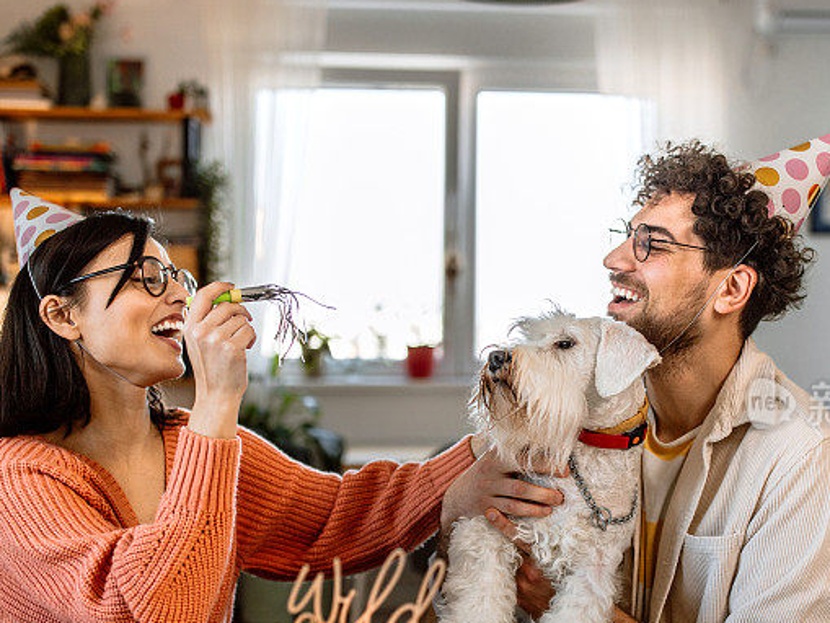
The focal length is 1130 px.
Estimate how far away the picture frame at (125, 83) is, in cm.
528.9
